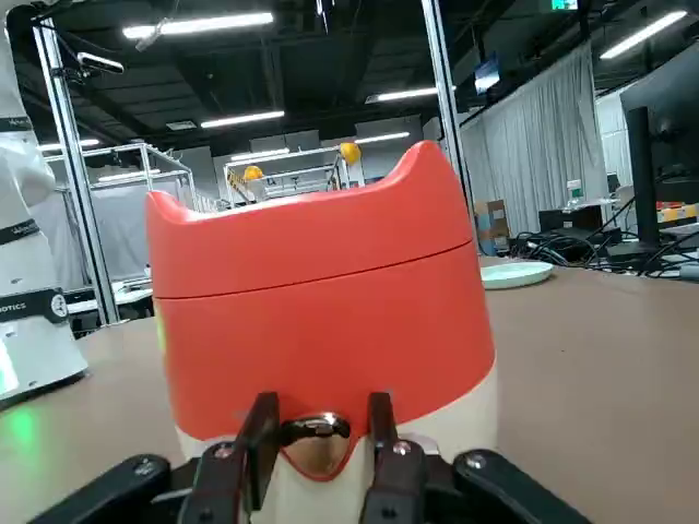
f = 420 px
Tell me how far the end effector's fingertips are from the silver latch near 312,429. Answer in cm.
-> 0.8 centimetres
